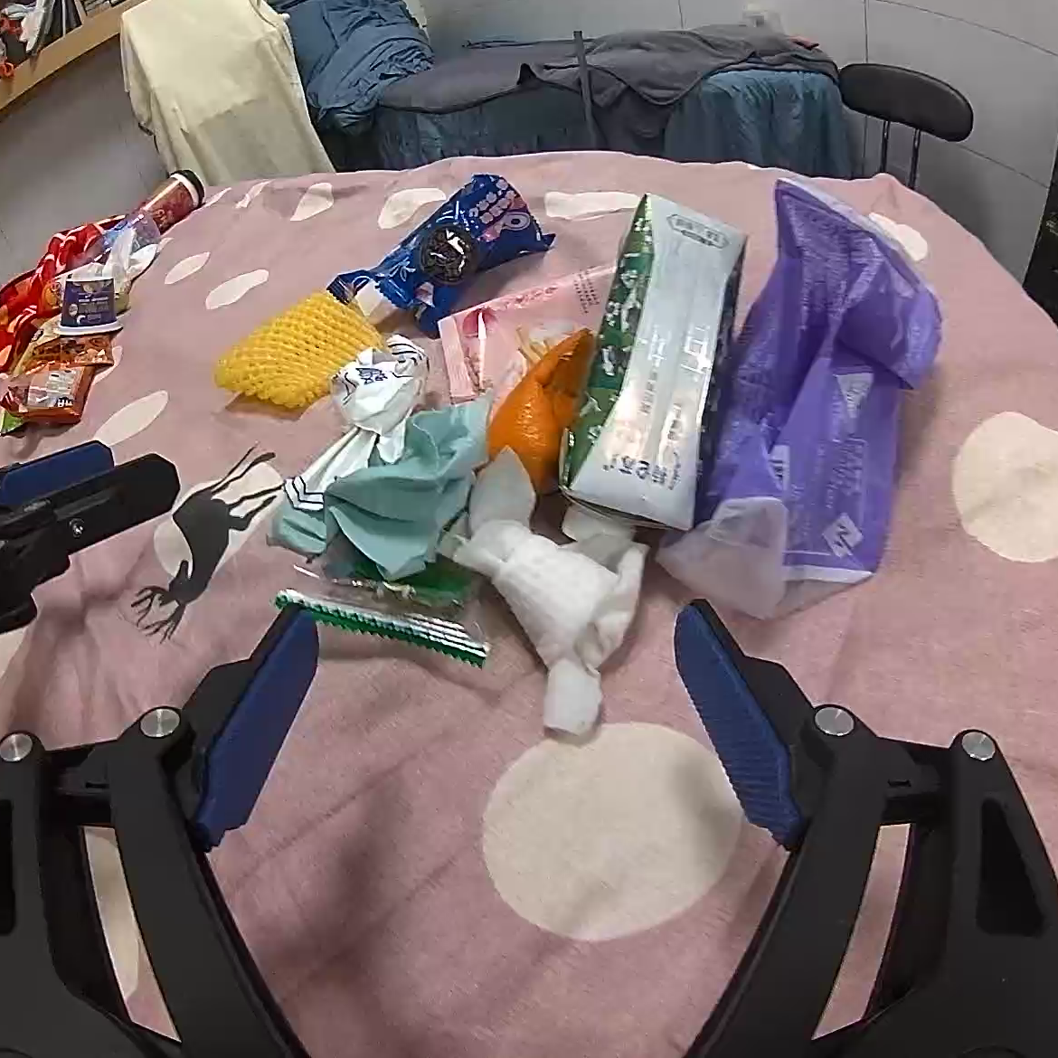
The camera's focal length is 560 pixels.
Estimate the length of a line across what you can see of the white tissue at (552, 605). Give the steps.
Actual size ≈ 6.4 cm
Endpoints: (456, 534), (614, 650)
Size in pixels = √((614 - 456)² + (650 - 534)²) = 196 px
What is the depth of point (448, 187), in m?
0.478
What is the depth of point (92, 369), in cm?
46.4
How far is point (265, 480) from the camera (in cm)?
24.1
